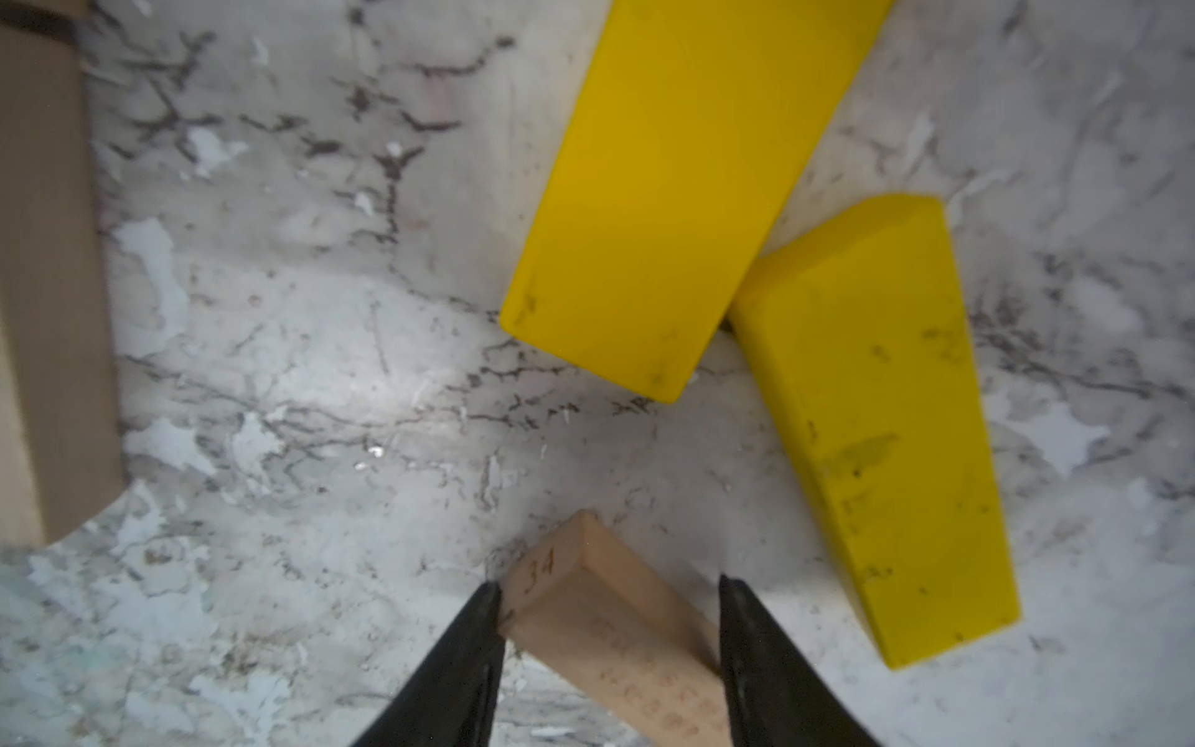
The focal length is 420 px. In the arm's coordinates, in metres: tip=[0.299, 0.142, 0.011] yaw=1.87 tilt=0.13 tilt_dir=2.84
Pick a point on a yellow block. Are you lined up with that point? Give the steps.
Yellow block: at (645, 229)
Where the gripper would land: (601, 590)
Offset right in the image ≈ 0.004 m
Offset up in the image ≈ 0.077 m
Image right, in the arm's axes = (cos(yaw), sin(yaw)) = (cos(1.87), sin(1.87)) = (-0.295, 0.956)
Image up, in the arm's axes = (-sin(yaw), cos(yaw)) = (-0.956, -0.295)
Move = offset right × image right + offset up × image up = 0.004 × (-0.295, 0.956) + 0.077 × (-0.956, -0.295) = (-0.075, -0.019) m
New position = tip + move = (0.299, 0.142) + (-0.075, -0.019) = (0.224, 0.123) m
Distance to move = √((-0.075)² + (-0.019)²) = 0.077 m
Lined up (within 0.02 m)? 0.077 ≥ 0.02, so no
